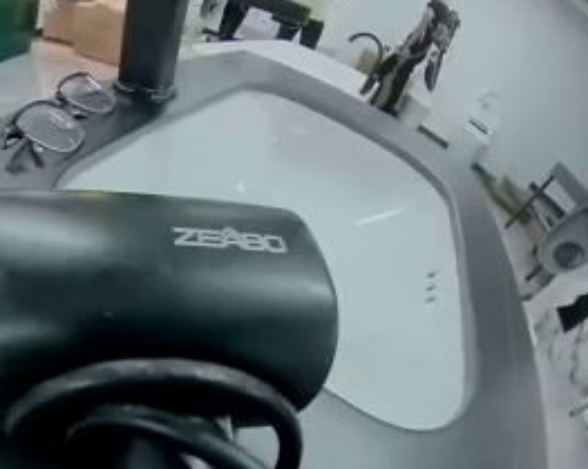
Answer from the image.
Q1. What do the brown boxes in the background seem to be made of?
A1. Cardboard.

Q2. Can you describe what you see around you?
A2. A black hair dryer with its cord looped beneath it fills the lower left of my view, in front of a white sink-like basin set in a grey surround. A pair of glasses rests on the rim next to a dark upright post. Behind them is a pale room with cardboard boxes and various pieces of equipment.

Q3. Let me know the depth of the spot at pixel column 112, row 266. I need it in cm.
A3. It's about 7.4 cm away.

